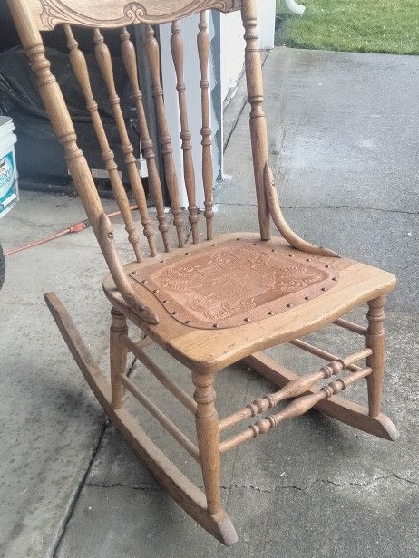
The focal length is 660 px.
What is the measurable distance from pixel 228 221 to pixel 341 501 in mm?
1468

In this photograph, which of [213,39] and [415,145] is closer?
[213,39]

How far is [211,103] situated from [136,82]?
1.26 metres

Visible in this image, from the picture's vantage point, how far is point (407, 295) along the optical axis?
2.31 metres

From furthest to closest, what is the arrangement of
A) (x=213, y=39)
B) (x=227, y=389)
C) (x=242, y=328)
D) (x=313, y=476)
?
(x=213, y=39) > (x=227, y=389) > (x=313, y=476) > (x=242, y=328)

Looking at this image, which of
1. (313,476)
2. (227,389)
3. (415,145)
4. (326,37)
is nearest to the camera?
(313,476)

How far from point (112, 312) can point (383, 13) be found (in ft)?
16.4

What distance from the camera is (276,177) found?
124 inches

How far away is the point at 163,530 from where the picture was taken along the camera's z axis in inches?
59.6

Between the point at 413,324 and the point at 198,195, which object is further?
the point at 198,195

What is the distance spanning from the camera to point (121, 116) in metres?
1.57

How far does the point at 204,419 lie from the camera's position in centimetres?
131

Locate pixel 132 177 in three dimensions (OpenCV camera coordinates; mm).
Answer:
(-181, -242, 1586)

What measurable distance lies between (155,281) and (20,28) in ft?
1.96

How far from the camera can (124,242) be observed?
2.64 meters

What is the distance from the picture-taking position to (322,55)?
486 centimetres

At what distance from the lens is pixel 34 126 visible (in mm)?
3024

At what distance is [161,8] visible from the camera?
61.8 inches

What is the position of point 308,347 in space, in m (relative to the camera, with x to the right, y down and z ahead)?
(0.27, 0.19, 1.77)

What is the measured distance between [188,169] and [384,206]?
1484mm

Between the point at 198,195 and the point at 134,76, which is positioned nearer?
the point at 134,76

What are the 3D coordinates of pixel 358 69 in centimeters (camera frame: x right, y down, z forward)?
(105, -148, 461)

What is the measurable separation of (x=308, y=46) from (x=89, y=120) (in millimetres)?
2647
